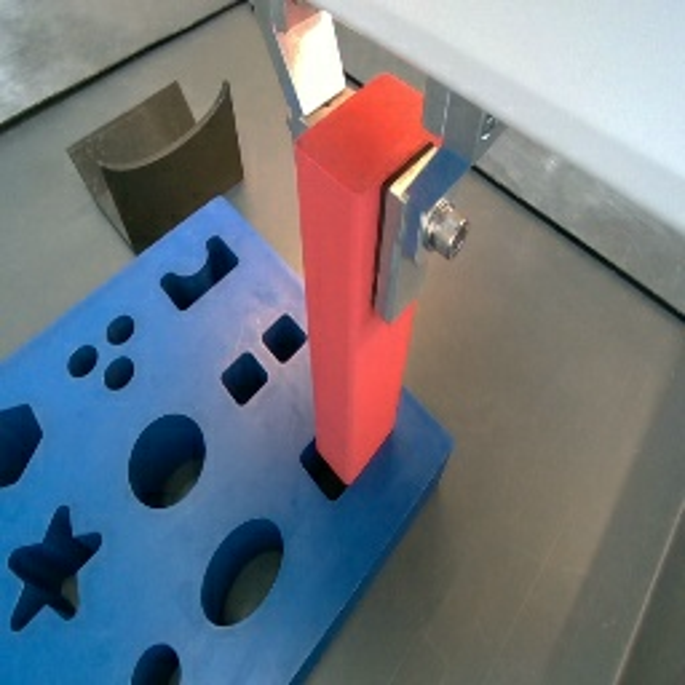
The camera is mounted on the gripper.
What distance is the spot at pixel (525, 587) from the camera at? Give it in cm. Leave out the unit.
25.5
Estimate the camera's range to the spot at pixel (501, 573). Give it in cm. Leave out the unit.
25.9
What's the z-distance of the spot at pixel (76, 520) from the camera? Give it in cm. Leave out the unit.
22.2
